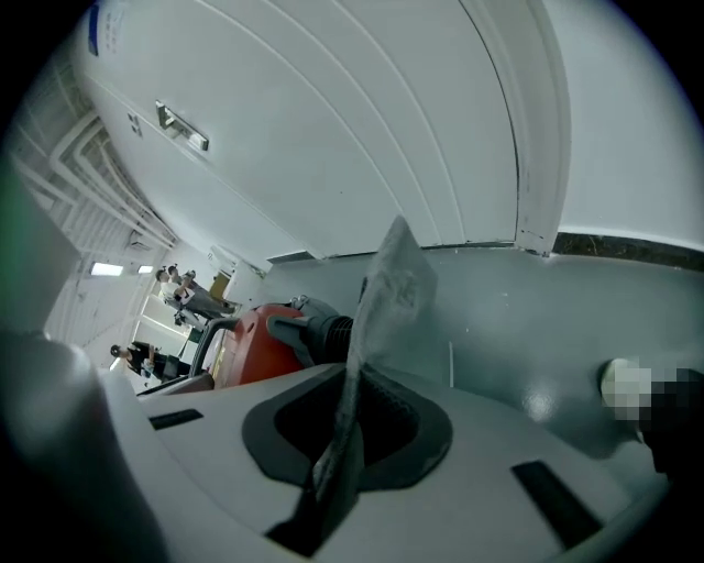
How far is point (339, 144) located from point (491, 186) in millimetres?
378

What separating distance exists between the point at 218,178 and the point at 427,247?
0.99m

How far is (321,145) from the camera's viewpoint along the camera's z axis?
35.6 centimetres

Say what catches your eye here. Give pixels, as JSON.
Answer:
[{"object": "dust bag", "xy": [388, 294]}]

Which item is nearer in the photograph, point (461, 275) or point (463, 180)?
point (463, 180)

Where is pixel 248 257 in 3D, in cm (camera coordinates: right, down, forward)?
(-137.6, -33.5, 197.4)

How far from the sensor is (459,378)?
1.170ft

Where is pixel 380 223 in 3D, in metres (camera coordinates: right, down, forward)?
(0.096, -0.209, 0.561)

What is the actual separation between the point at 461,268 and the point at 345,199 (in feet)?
1.44

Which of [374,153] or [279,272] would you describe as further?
[279,272]

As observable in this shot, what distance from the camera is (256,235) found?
3.675 ft

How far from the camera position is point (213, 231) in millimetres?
1488

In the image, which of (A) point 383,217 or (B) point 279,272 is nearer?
(A) point 383,217

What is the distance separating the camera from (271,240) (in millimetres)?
1103

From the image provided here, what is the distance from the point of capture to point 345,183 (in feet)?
1.48

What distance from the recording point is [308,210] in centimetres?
63.1

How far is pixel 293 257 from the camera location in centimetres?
126.5

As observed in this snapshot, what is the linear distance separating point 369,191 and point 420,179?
0.15 m
